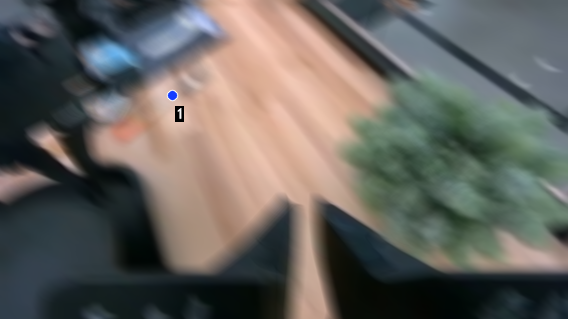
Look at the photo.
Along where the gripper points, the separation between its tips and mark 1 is 352 millimetres.
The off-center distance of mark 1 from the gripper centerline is 179 millimetres to the left.
